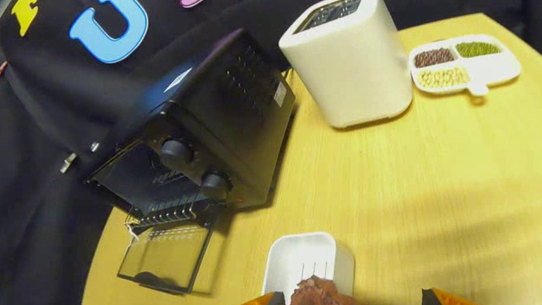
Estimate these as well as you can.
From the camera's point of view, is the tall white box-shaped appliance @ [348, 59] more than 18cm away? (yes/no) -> Yes.
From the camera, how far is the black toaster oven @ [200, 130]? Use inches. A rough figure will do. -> 12
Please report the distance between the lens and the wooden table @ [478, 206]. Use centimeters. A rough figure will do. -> 20
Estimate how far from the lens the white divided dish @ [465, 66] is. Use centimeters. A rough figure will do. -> 31
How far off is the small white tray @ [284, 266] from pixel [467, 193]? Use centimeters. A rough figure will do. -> 19
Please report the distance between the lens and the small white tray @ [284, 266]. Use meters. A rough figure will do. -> 0.24
